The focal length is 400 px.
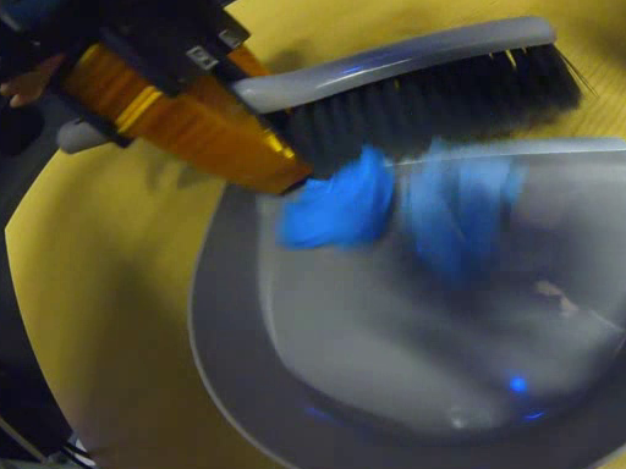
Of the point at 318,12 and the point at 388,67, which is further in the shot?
the point at 318,12

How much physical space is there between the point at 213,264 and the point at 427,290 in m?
0.094

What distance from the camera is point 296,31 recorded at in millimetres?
336

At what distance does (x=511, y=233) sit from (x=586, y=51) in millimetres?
166

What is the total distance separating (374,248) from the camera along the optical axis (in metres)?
0.165

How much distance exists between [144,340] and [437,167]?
0.657ft

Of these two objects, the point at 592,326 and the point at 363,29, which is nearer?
the point at 592,326

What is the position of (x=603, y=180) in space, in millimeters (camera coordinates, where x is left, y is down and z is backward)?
(-117, -31, -129)

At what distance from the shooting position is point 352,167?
17.2cm

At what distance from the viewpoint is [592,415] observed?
87 mm

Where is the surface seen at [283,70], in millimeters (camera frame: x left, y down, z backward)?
(34, -153, -299)

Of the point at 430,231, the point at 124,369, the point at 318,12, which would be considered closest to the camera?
the point at 430,231

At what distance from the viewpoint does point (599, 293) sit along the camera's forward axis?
0.370 feet

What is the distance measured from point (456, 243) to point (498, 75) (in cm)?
8.8

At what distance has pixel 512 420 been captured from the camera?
0.108 metres

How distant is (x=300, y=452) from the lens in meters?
0.109

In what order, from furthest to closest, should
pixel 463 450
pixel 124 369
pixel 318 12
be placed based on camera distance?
1. pixel 318 12
2. pixel 124 369
3. pixel 463 450

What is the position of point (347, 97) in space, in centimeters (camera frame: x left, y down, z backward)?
(-1.1, -6.6, -15.7)

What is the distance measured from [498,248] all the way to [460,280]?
0.021m

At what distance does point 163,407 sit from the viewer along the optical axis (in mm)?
190

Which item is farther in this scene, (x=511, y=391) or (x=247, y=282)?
(x=247, y=282)

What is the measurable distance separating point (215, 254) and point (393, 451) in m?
0.119

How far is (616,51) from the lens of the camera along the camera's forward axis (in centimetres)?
16.8
